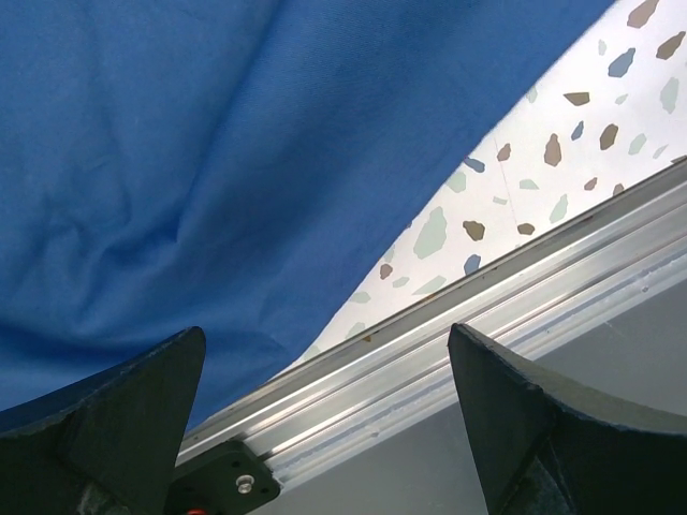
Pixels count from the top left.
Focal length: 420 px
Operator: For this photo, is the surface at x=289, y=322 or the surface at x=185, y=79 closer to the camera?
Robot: the surface at x=185, y=79
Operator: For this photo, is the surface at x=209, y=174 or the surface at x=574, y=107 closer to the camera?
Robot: the surface at x=209, y=174
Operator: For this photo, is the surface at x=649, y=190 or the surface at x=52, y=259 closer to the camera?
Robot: the surface at x=52, y=259
